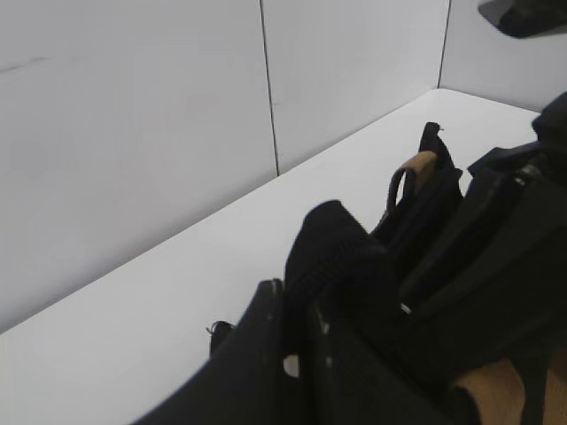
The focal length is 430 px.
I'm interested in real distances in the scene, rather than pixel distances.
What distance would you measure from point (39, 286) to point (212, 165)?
0.221 meters

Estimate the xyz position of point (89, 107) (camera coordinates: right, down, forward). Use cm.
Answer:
(-17.8, -8.3, 40.2)

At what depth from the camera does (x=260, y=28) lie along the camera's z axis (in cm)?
48.8

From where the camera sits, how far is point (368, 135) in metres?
0.666

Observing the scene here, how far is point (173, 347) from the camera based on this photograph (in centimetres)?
38.9

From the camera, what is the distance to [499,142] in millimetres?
613

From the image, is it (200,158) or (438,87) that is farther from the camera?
(438,87)

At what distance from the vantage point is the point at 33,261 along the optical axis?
428mm

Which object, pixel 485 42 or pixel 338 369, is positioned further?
pixel 485 42

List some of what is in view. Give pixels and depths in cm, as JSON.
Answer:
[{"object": "white panelled wall", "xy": [178, 106], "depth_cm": 46.1}]

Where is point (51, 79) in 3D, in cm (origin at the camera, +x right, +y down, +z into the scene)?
(-19.6, -10.1, 37.2)

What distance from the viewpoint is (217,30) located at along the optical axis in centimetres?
45.4

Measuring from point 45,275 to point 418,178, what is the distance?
14.95 inches

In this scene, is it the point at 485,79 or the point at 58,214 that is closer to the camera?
the point at 58,214

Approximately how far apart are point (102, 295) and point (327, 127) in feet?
1.211

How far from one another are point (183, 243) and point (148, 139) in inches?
4.95

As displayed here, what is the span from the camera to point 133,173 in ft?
1.508

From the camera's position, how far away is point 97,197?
1.458 feet
